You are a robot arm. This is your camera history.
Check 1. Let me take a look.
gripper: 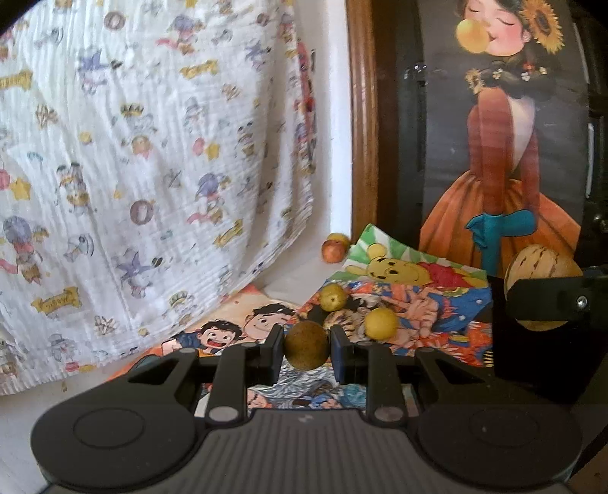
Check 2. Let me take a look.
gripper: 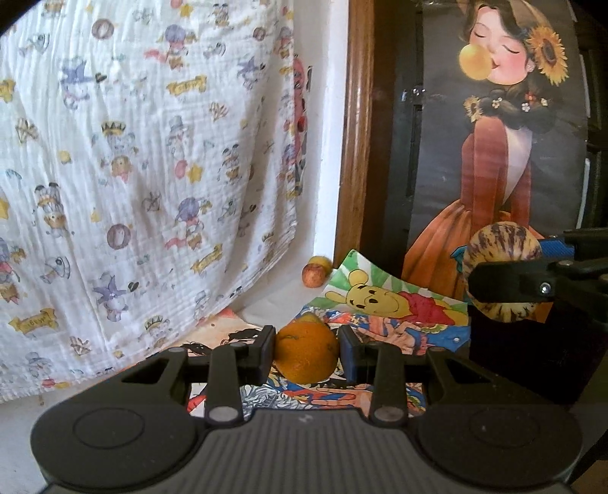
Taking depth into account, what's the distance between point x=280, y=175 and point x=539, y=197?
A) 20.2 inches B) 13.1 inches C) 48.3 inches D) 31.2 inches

D

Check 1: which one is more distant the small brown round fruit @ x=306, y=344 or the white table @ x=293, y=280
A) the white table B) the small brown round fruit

A

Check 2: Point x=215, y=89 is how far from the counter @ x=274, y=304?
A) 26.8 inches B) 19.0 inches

B

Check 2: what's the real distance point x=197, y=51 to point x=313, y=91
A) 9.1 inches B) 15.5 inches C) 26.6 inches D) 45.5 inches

B

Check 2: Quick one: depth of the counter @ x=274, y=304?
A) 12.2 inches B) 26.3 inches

B

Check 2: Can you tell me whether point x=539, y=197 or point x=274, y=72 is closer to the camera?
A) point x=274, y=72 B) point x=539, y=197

A

